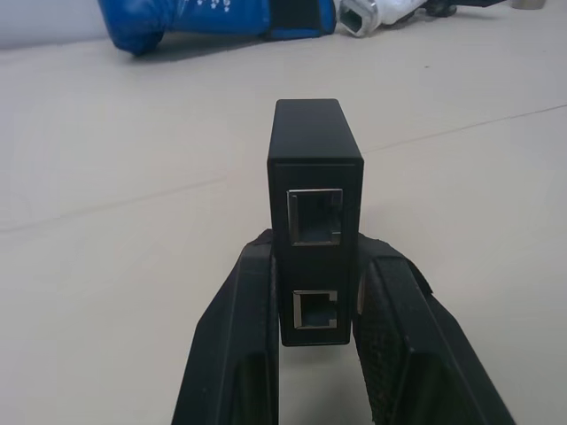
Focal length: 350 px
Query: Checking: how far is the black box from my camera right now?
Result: 74 mm
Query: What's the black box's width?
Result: 19 mm
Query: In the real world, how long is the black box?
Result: 74 mm
